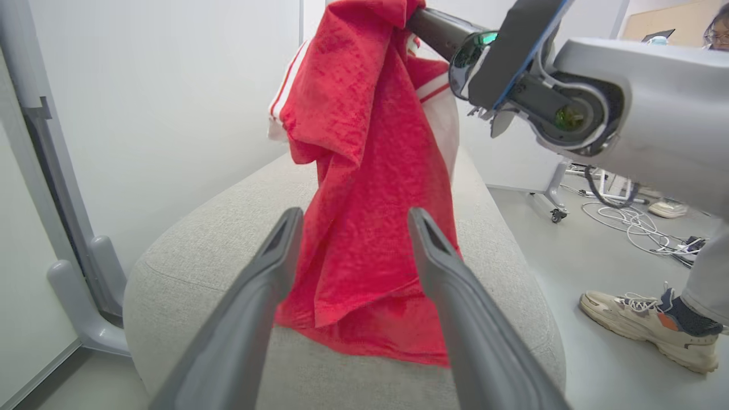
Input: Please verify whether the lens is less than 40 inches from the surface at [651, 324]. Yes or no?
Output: Yes
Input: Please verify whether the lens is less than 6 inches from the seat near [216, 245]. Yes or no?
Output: No
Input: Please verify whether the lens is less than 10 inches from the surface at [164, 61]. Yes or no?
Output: No
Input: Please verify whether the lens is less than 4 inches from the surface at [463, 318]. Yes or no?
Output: Yes
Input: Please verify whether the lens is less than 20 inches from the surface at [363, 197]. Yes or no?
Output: Yes
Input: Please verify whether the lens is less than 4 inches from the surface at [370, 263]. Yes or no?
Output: No
